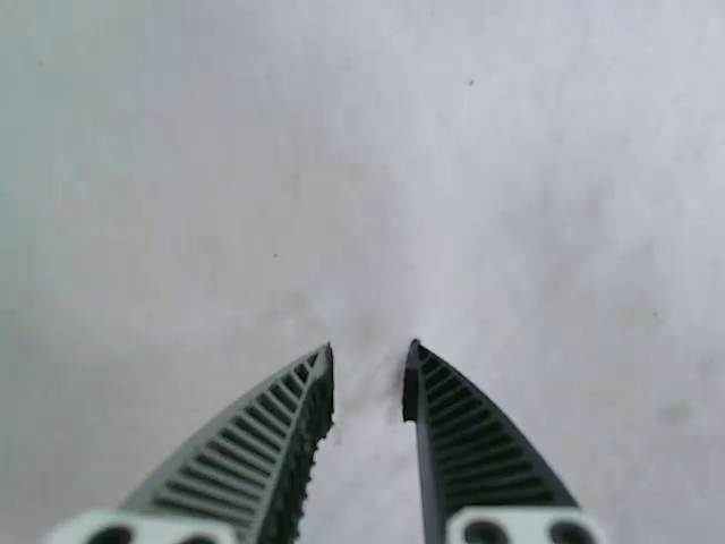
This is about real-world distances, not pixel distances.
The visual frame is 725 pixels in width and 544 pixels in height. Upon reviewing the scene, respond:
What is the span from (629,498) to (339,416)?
8.0 centimetres

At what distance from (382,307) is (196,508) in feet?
0.205

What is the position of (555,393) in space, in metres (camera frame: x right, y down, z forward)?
(0.052, 0.032, 0.130)

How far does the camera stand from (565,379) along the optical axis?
0.129 metres

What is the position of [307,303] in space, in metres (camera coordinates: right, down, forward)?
(-0.011, 0.009, 0.127)

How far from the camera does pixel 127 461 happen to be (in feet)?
0.449

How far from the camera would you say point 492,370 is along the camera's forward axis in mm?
129

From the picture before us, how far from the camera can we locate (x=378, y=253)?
12.4 centimetres

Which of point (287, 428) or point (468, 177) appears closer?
point (287, 428)

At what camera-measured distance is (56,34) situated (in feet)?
0.373

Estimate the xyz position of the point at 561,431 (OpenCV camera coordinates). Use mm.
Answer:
(54, 42, 132)

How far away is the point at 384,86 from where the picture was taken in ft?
0.384

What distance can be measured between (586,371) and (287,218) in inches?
3.26

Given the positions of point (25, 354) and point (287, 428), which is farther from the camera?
point (25, 354)

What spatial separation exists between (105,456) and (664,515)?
150 millimetres

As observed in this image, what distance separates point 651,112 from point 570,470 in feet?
0.296

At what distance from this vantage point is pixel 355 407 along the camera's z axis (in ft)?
0.434

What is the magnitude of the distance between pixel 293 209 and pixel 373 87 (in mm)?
33

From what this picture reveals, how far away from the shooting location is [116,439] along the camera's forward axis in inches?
5.33

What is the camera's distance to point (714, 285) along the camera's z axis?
12.4 cm
